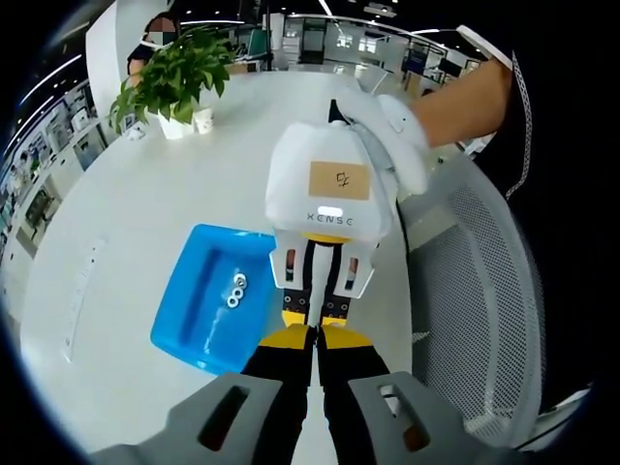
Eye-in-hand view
(1) Which of the tan square sticker and the blue container is the camera farther from?
Solution: The blue container.
(2) Whats the length of the tan square sticker
Solution: 24 millimetres.
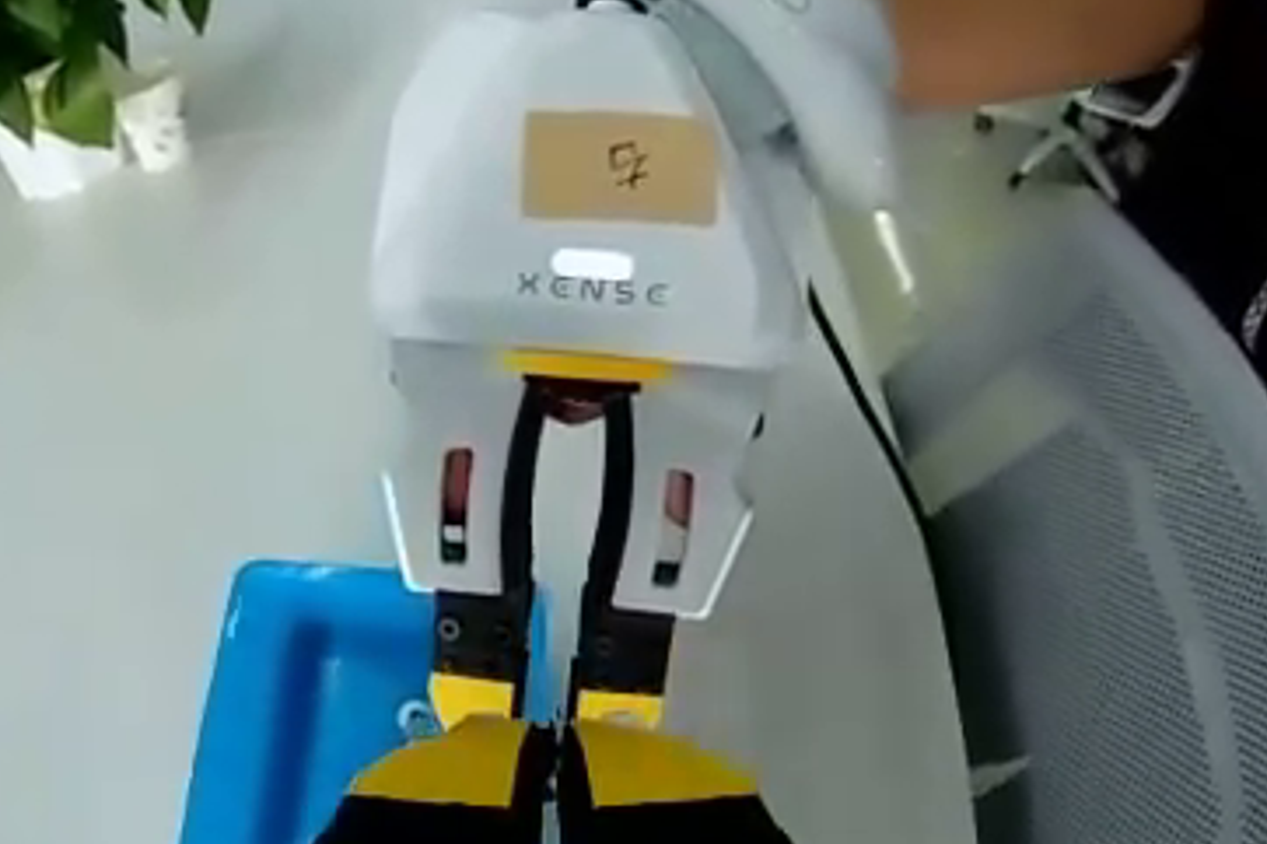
(3) Which of the tan sticker and the blue container is the camera farther from?
Solution: The blue container.
(4) Whats the length of the tan sticker
Solution: 25 millimetres.
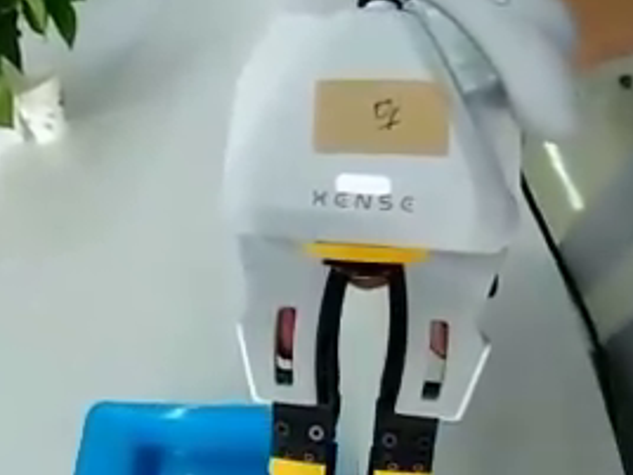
(5) Which of the blue container and the tan sticker is the camera farther from?
Solution: The blue container.
